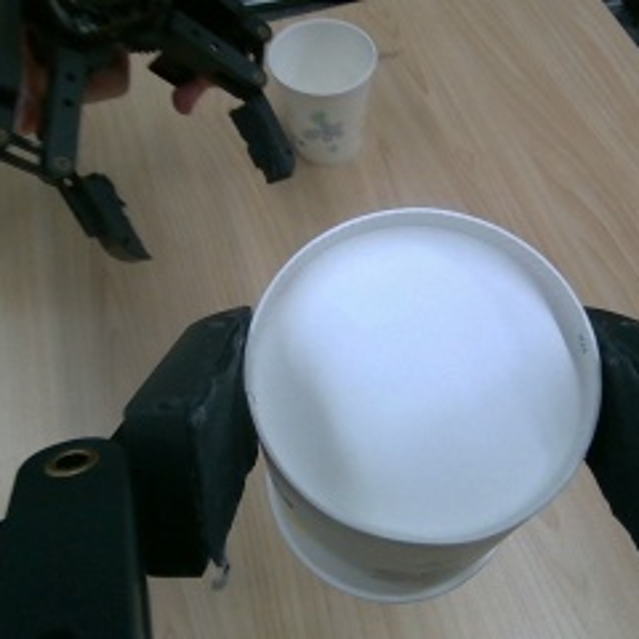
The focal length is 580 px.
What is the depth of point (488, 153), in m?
0.451
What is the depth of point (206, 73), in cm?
26.5
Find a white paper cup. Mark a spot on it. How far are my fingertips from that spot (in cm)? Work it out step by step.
Where the fingertips would meet: pixel (412, 352), depth ≈ 11.2 cm
White paper cup: pixel (323, 51), depth ≈ 41.7 cm
Forward = object depth - fingertip depth = 41.7 - 11.2 = 30.5 cm
Right of the fingertips ≈ -4.0 cm
Down from the fingertips ≈ -19.9 cm
Distance = √(forward² + right² + down²) = √(30.5² + (-4.0)² + (-19.9)²) = 36.6 cm
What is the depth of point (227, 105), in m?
0.471
